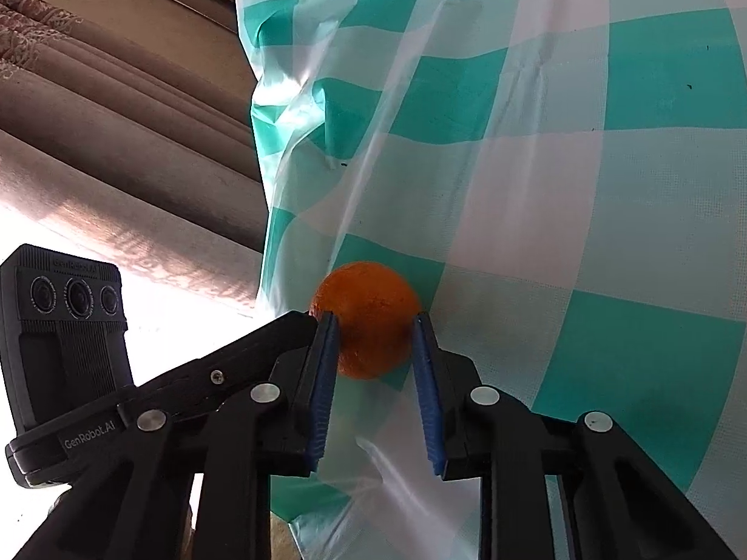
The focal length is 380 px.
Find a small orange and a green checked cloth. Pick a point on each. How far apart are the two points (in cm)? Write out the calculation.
Small orange: at (374, 304), depth ~ 13.3 cm
Green checked cloth: at (556, 74), depth ~ 13.4 cm
Gap across the image ~ 12.0 cm
Depth gap = 13.4 - 13.3 = 0.1 cm
Distance = sqrt(gap across the image**2 + depth gap**2) = sqrt(12.0**2 + 0.1**2) = 12.0 cm
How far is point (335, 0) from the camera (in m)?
0.28
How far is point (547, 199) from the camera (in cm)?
12.2
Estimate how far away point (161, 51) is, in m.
0.54
